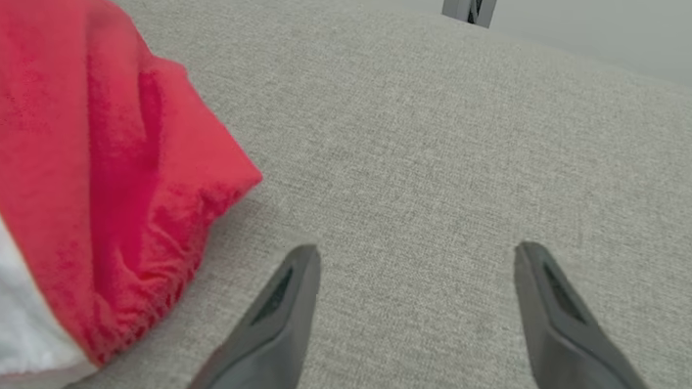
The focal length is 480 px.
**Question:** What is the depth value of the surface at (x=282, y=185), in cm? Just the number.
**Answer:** 18.3

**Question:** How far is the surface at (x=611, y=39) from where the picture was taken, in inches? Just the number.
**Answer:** 19.7

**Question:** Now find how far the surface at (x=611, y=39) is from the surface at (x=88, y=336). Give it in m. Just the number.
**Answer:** 0.560

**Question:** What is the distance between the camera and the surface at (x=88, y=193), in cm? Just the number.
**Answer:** 13.2

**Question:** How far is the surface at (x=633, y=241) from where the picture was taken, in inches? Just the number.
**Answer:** 7.0

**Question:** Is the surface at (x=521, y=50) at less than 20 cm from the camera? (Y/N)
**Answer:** N

